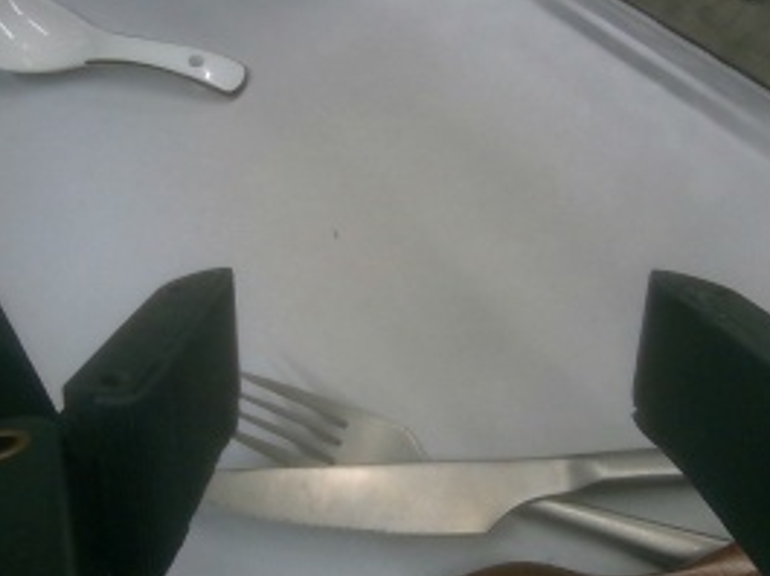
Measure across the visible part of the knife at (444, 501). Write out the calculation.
Actual span ≈ 1.8 cm
Opposite edges: (443, 462), (446, 532)
Apparent span = √((446 - 443)² + (532 - 462)²) = 70 px
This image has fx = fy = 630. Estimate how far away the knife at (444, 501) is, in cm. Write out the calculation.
Distance from the camera = focal length × actual span / apparent span = 630 × 1.8 / 70 = 16.2 cm
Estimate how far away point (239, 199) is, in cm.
24.0
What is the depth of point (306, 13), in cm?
28.0
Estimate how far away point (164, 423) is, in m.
0.071
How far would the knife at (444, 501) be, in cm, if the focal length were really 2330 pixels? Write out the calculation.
Distance from the camera = focal length × actual span / apparent span = 2330 × 1.8 / 70 = 59.9 cm
